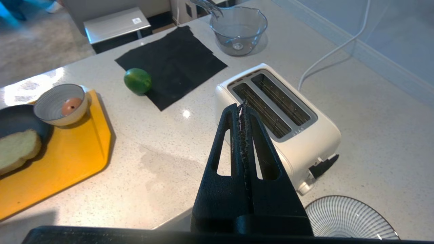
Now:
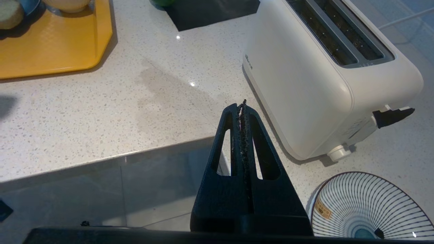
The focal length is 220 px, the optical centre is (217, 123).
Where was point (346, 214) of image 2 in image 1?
[325, 232]
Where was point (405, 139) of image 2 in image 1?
[363, 149]
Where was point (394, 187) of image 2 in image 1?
[356, 200]
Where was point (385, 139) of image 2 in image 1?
[346, 155]
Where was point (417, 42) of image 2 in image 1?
[358, 55]
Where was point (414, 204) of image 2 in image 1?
[373, 209]
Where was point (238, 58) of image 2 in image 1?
[213, 120]
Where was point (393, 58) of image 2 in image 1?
[317, 118]
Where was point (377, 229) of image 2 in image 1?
[351, 237]
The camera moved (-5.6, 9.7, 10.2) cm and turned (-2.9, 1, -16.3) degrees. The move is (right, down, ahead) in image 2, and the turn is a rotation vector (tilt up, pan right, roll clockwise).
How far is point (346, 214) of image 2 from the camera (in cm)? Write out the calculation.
Same point in image 1: (325, 232)
Lens distortion: small
Without the rotation = (325, 232) rotated by (2.9, -1, 16.3) degrees = (285, 242)
Parallax in x = 285 - 346 = -61 px
Pixels from centre = 285 - 217 = 68 px
Depth = (focal length * move right - pixels from centre * move ahead) / parallax = (220 * (-5.6) - 68 * 10.2) / (-61) = (-1232 - 693.6) / (-61) = -1925.6 / (-61) = 31.6 cm
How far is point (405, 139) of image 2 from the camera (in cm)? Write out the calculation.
Same point in image 1: (363, 149)
Lens distortion: small
Without the rotation = (363, 149) rotated by (2.9, -1, 16.3) degrees = (345, 176)
Parallax in x = 345 - 405 = -60 px
Pixels from centre = 345 - 217 = 128 px
Depth = (focal length * move right - pixels from centre * move ahead) / parallax = (220 * (-5.6) - 128 * 10.2) / (-60) = (-1232 - 1305.6) / (-60) = -2537.6 / (-60) = 42.3 cm
